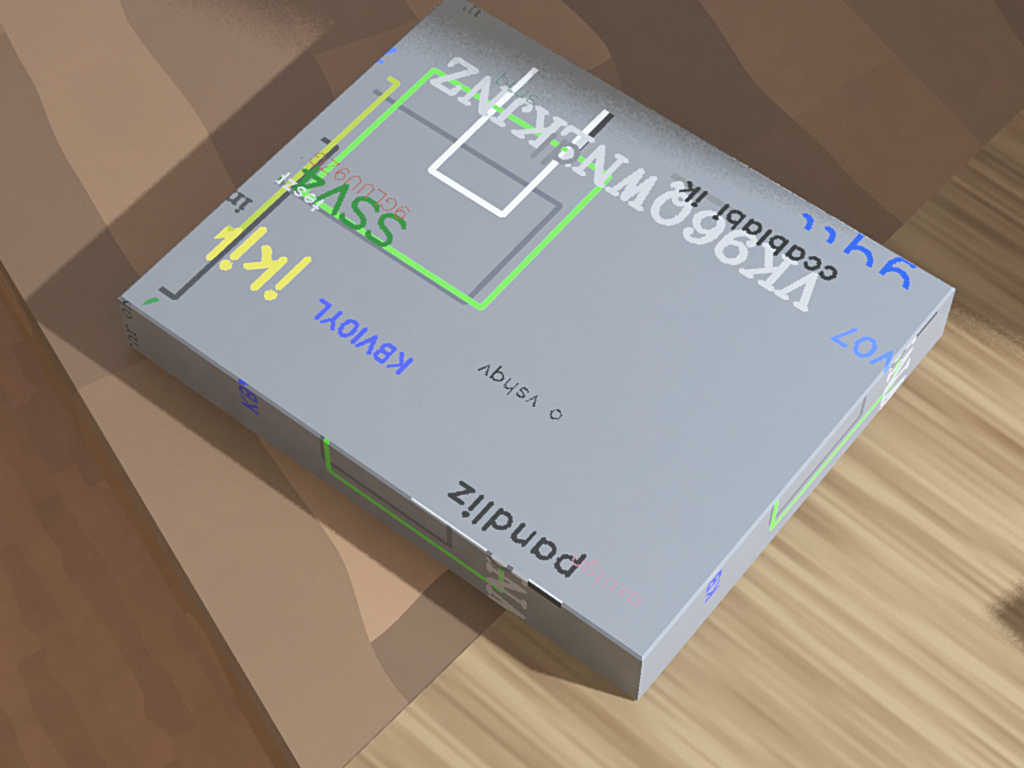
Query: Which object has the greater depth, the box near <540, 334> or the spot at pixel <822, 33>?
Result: The spot at pixel <822, 33> is deeper.
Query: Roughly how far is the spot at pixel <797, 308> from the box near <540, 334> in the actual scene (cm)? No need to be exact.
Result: It comes to 7 cm.
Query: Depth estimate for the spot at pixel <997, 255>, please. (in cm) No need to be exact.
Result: Depth: 68 cm.
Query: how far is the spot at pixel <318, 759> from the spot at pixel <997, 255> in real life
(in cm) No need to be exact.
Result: I'd say 25 cm.
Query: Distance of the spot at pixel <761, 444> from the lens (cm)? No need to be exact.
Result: It's roughly 61 cm from the lens.
